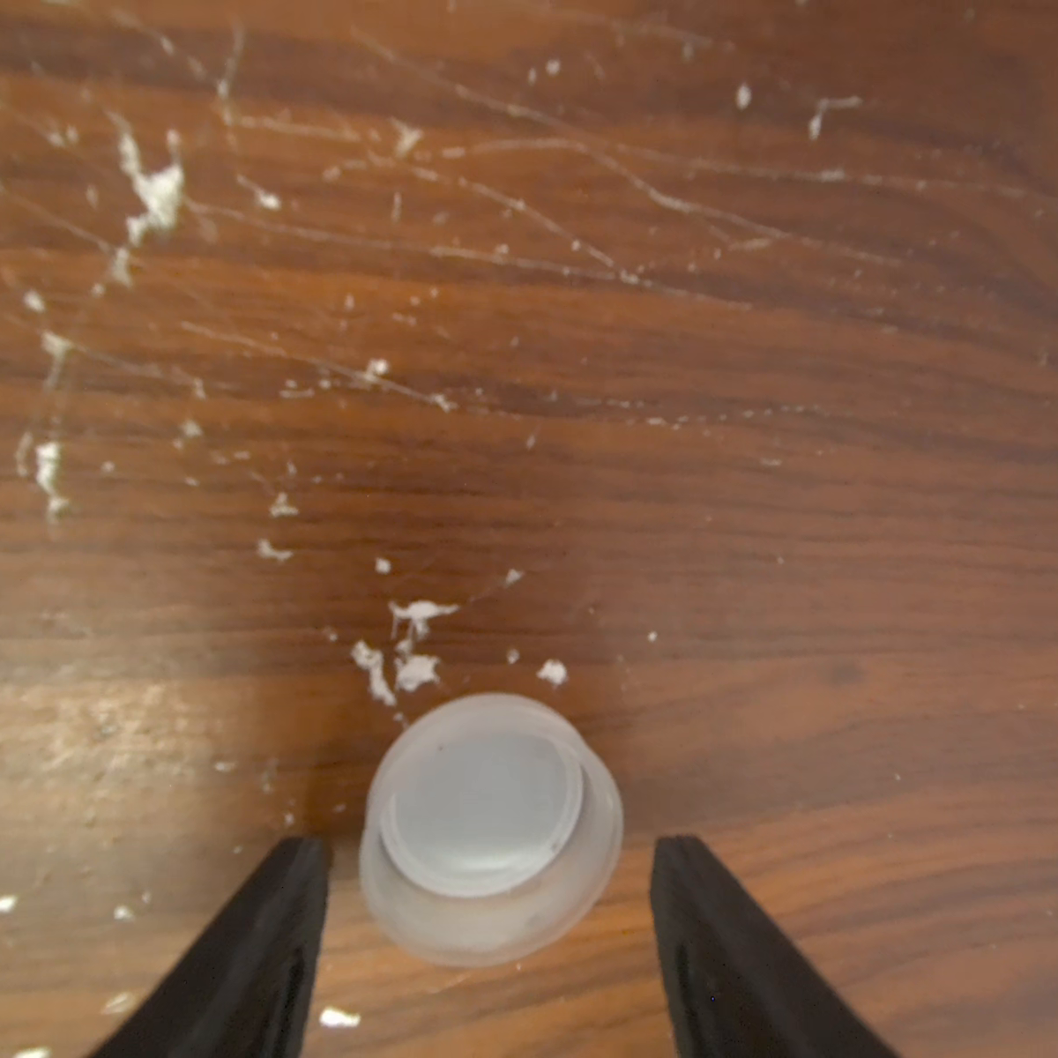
I'm curious how wide the white cap is. Answer in inches. -> Best guess: 1.9 inches.
What's the z-distance of the white cap from the camera? Answer in inches. -> Looks like 4.2 inches.
